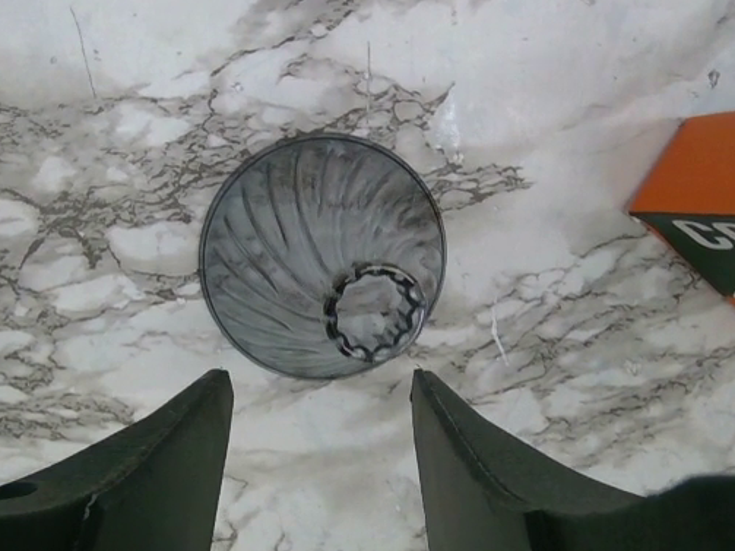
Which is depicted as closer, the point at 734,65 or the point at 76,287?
the point at 76,287

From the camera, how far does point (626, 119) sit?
275 mm

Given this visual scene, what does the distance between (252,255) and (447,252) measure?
89mm

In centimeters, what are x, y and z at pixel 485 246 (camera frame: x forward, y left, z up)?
(27.1, -5.5, 1.3)

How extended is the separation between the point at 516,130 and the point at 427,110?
43 mm

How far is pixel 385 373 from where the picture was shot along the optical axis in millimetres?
272

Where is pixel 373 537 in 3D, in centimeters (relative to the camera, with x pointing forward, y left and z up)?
(28.9, -0.3, -13.6)

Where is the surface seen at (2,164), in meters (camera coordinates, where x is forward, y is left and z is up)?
(0.217, 0.141, 0.043)

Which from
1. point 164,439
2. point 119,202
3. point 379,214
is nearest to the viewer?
point 164,439

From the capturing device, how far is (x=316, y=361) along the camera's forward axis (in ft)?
0.86

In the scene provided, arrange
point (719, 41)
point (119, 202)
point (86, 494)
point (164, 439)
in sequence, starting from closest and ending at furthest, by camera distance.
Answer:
point (86, 494) < point (164, 439) < point (119, 202) < point (719, 41)

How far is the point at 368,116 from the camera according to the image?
0.809ft

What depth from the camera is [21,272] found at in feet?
0.74

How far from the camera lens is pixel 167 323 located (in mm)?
243

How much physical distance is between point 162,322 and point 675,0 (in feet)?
0.89

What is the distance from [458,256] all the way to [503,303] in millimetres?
34

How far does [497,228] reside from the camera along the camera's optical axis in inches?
10.66

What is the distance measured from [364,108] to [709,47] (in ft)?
0.55

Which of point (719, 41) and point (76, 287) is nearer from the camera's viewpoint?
point (76, 287)

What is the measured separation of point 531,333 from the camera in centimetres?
28.6

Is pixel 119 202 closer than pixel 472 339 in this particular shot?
Yes

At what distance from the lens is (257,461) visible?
0.27 m

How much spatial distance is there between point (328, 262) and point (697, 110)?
0.19m
